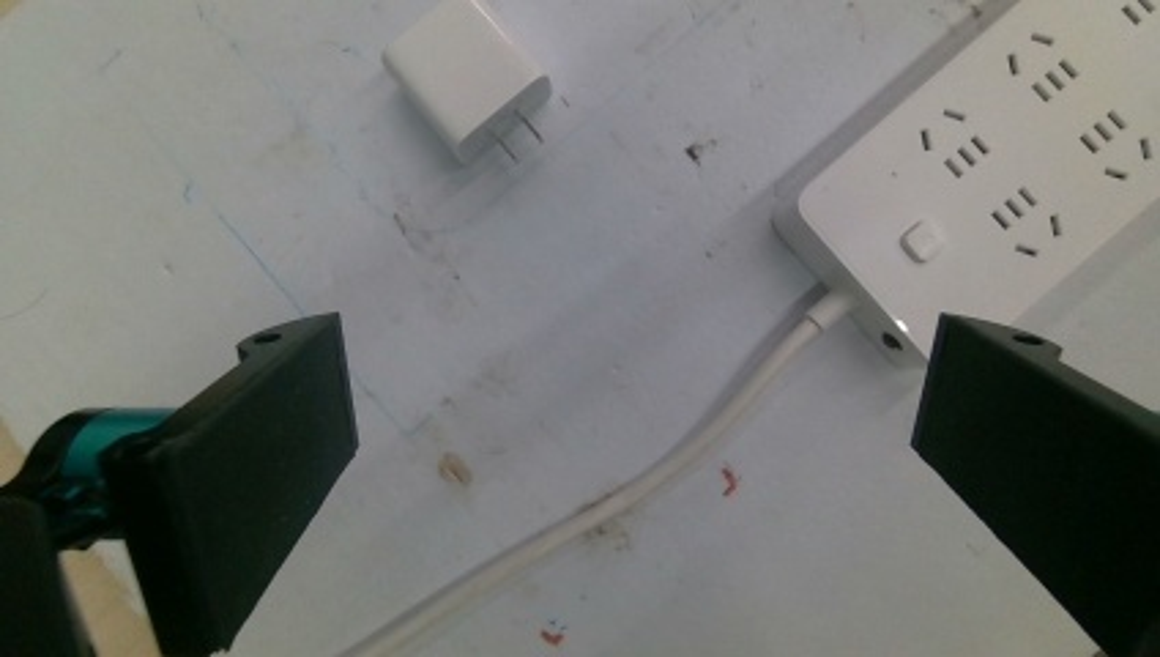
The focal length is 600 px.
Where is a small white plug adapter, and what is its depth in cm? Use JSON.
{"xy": [471, 80], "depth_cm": 22.4}
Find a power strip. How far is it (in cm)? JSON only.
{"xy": [999, 176], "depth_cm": 21.4}
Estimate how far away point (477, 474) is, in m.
0.247
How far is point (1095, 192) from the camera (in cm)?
21.3
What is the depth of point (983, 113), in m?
0.215
